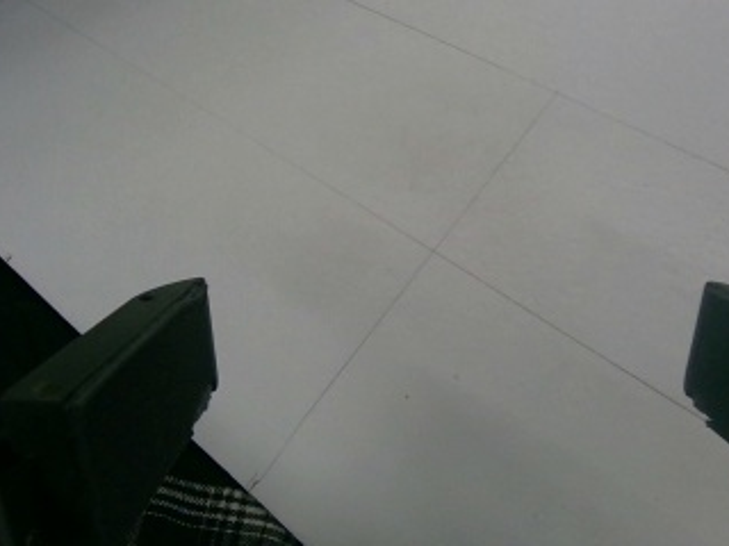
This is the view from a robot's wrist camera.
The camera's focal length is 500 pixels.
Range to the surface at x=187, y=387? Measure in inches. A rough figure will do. 3 inches.
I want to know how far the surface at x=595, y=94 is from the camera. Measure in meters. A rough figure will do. 0.21 meters.
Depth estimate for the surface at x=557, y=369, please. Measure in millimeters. 169 millimeters.
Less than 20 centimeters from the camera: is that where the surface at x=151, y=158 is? Nope.
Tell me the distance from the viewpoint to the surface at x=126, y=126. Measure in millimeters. 250 millimeters.
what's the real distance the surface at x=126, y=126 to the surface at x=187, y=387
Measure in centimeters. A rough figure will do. 21 centimeters.
